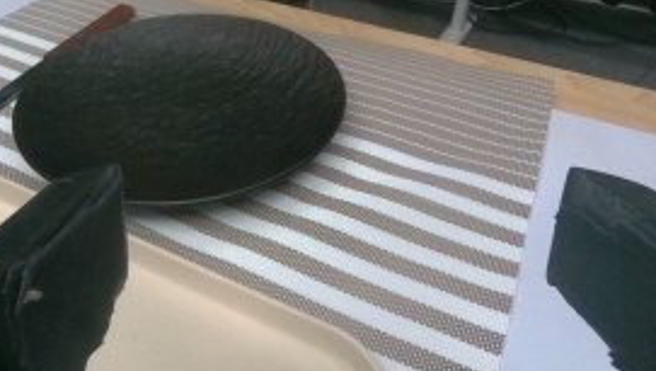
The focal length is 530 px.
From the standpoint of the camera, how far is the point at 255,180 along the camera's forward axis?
0.907 ft

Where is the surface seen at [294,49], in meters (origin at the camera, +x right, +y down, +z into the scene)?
(-0.025, -0.099, 0.380)

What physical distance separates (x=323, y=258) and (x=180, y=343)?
8.1 centimetres

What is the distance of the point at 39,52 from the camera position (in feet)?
1.302

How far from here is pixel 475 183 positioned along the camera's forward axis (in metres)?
0.319

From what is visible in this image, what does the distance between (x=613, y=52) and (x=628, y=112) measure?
152.9cm

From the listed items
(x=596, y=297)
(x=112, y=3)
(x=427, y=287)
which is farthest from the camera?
(x=112, y=3)

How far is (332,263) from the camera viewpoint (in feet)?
0.880

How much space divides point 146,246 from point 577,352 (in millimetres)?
202

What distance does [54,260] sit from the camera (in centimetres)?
6.6

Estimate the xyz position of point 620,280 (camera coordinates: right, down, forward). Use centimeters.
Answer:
(4.2, 1.4, 8.0)

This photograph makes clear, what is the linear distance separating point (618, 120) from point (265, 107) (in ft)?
0.872

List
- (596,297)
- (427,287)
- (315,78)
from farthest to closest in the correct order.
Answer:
(315,78) → (427,287) → (596,297)

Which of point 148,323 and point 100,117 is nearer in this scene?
point 148,323

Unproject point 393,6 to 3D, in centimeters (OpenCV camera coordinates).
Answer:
(23.4, -64.9, 190.6)

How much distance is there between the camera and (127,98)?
0.345 meters

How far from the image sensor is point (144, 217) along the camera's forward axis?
280 millimetres

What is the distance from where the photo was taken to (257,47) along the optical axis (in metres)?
0.387

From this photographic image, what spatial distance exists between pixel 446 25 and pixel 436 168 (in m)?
1.614

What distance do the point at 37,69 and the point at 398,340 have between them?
0.289m

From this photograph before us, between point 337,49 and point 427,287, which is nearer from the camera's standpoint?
point 427,287

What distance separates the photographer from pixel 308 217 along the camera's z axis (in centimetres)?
28.9

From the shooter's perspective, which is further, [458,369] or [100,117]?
[100,117]
